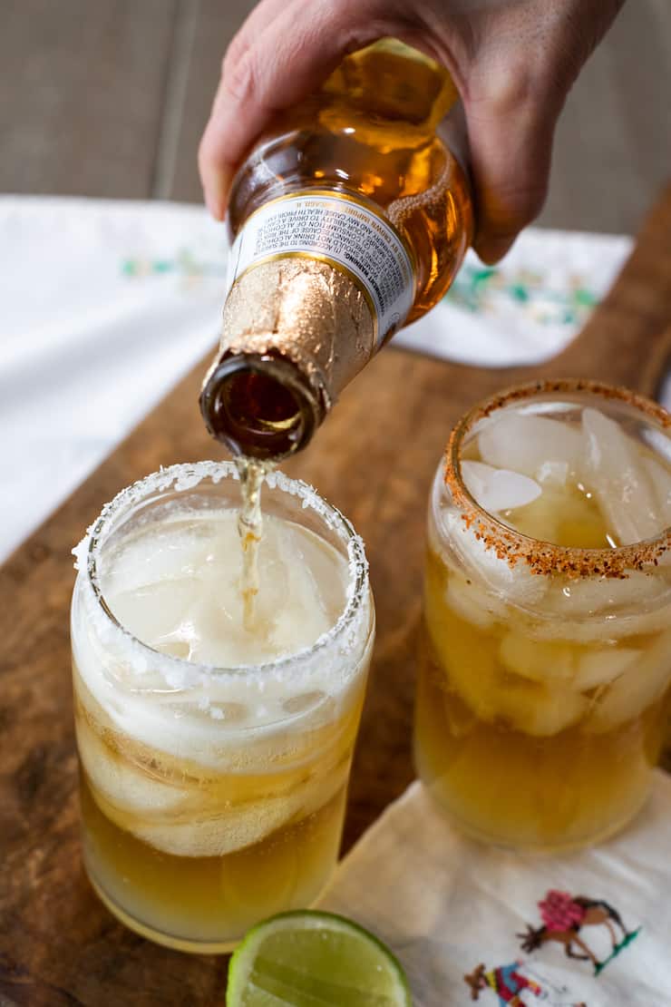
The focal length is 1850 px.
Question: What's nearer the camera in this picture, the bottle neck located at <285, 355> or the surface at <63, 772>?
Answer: The bottle neck located at <285, 355>.

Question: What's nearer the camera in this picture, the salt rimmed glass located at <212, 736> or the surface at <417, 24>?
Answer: The salt rimmed glass located at <212, 736>.

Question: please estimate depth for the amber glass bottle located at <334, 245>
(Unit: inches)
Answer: 16.7in.

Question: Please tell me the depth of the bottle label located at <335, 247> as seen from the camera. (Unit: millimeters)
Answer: 423mm.

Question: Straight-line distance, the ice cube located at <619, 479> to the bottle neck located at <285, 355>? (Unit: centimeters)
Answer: 11.3cm.

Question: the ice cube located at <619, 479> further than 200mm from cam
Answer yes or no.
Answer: Yes.

